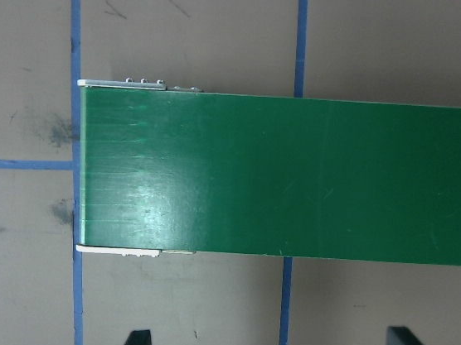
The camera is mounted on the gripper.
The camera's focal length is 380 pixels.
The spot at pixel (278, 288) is 0.0 centimetres above the table.
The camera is 42.9 centimetres above the table.
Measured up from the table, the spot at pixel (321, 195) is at 7.1 centimetres.
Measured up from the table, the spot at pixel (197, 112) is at 7.0 centimetres.
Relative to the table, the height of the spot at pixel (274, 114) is 7.0 centimetres.
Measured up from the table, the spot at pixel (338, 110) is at 7.1 centimetres.
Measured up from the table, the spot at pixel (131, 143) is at 7.0 centimetres.
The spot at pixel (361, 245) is 7.2 centimetres above the table.
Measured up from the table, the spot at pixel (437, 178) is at 7.1 centimetres.
